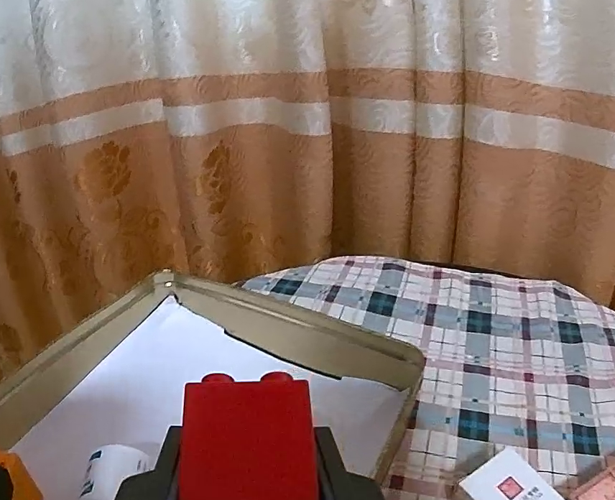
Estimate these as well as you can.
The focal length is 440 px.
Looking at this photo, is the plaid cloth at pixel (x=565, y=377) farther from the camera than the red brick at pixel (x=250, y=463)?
yes

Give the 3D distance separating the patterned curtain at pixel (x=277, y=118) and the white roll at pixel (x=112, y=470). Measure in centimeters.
Estimated: 40.2 centimeters.

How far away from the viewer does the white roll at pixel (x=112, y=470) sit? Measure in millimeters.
Depth: 163 millimeters.

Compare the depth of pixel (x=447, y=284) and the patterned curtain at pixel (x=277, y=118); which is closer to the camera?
Pixel (x=447, y=284) is in front.

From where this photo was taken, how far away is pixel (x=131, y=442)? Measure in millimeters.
Its depth is about 218 millimeters.

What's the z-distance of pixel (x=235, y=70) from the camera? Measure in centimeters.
Its depth is about 48.7 centimeters.

